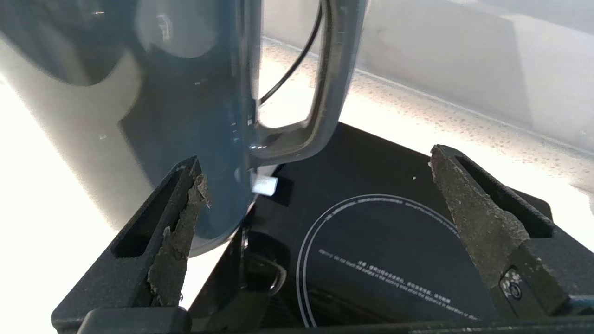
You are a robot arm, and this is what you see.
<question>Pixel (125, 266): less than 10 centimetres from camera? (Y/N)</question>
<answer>Y.</answer>
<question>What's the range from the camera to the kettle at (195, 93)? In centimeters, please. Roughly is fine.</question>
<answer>14</answer>
